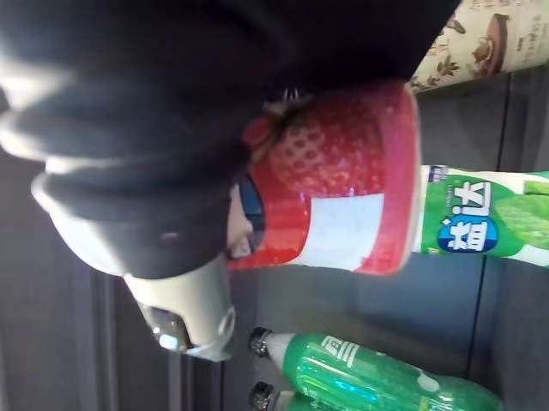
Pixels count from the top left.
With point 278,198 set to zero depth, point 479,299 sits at 18 centimeters.
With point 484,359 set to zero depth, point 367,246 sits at -17 centimeters.
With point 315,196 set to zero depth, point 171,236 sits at -3 centimeters.
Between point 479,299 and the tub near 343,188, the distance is 29 centimeters.
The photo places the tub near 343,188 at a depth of 9 centimeters.
